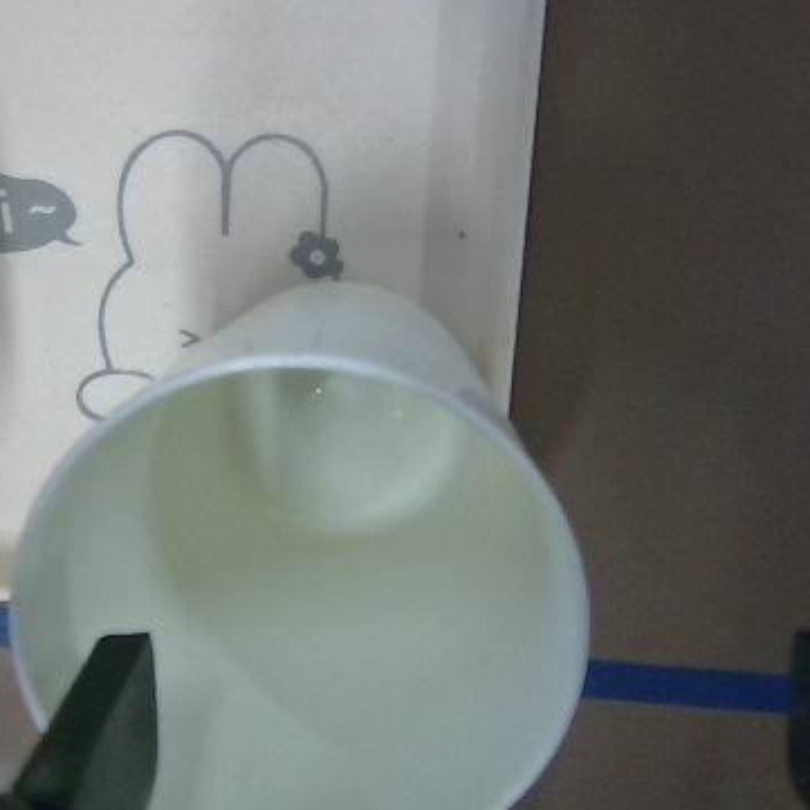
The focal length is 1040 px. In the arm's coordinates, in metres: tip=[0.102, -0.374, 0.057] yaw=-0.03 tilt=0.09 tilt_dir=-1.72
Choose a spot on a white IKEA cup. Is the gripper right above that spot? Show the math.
White IKEA cup: at (324, 521)
Going straight down, the gripper lands at: (469, 520)
Offset right in the image ≈ -0.031 m
Offset up in the image ≈ -0.007 m
Image right, in the arm's axes = (cos(yaw), sin(yaw)) = (cos(-0.03), sin(-0.03)) = (1.000, -0.030)
Image up, in the arm's axes = (-sin(yaw), cos(yaw)) = (0.030, 1.000)
Move = offset right × image right + offset up × image up = -0.031 × (1.000, -0.030) + (-0.007) × (0.030, 1.000) = (-0.031, -0.006) m
Target = tip + move = (0.102, -0.374) + (-0.031, -0.006) = (0.071, -0.380) m
Distance to move = √((-0.031)² + (-0.006)²) = 0.032 m
Lined up (within 0.02 m)? 0.032 ≥ 0.02, so no
